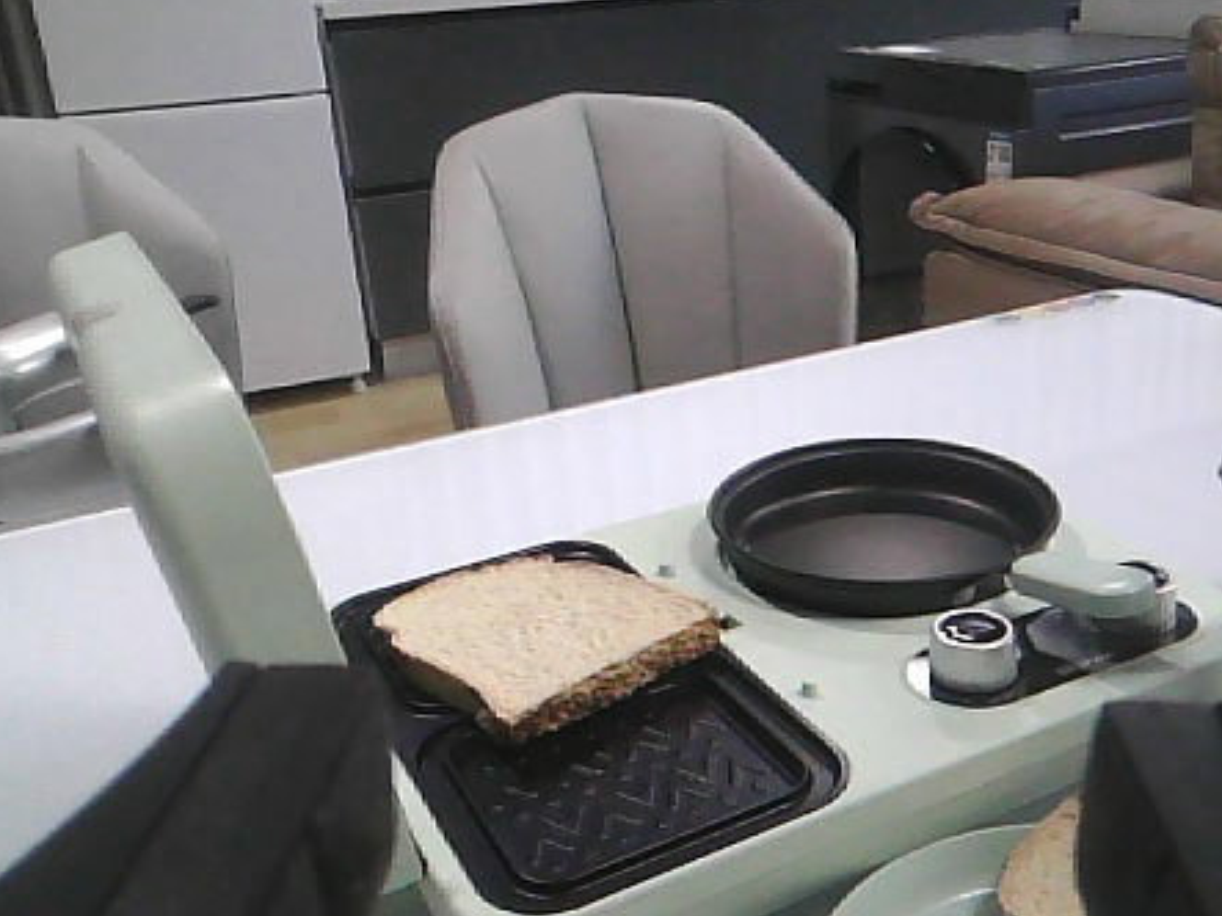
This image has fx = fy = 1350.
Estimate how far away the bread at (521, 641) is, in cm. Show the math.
True size ≈ 10.5 cm
Opposite edges: (421, 689), (647, 582)
Size in pixels = √((647 - 421)² + (689 - 582)²) = 250 px
Distance from the camera = focal length × true size / size in pixels = 1350 × 10.5 / 250 = 56.7 cm
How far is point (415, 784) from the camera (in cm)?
48.3
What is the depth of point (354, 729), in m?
0.10
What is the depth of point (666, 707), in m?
0.53
